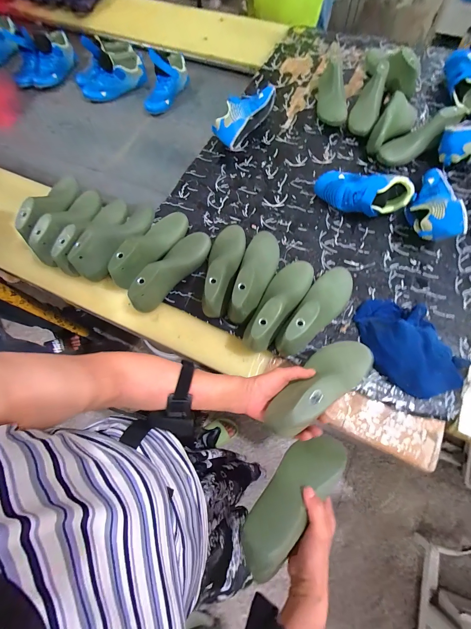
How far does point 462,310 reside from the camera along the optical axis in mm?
577

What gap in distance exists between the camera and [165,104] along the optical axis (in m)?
0.977

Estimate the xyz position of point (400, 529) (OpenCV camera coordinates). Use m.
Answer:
(0.674, 0.877, 1.081)

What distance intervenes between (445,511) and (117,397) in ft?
4.720

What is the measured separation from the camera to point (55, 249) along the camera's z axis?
24.25 inches

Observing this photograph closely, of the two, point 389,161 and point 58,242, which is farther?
point 389,161

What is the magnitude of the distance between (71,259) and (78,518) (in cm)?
58.1

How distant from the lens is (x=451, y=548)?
1.029 meters

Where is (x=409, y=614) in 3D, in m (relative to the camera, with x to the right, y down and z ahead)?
(0.635, 1.096, 0.968)

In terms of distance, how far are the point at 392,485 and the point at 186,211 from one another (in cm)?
135.3

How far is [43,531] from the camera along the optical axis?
0.162m

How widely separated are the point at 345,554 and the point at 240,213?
1.363 m

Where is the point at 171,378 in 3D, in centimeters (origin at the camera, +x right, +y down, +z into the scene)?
(-9.5, 9.5, 39.0)

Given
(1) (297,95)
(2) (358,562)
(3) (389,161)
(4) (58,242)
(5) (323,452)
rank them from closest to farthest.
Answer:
(5) (323,452) → (4) (58,242) → (3) (389,161) → (1) (297,95) → (2) (358,562)

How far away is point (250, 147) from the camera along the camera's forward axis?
0.810m

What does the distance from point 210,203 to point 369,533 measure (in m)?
1.396

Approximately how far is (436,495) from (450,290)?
3.349 feet

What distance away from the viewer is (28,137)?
1059mm

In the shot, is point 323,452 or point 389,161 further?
point 389,161

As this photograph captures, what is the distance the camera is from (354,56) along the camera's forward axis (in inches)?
36.13

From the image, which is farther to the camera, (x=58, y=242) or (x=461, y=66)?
(x=461, y=66)

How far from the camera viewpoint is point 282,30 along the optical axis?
1209 mm

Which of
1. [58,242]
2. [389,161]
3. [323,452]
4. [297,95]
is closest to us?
[323,452]
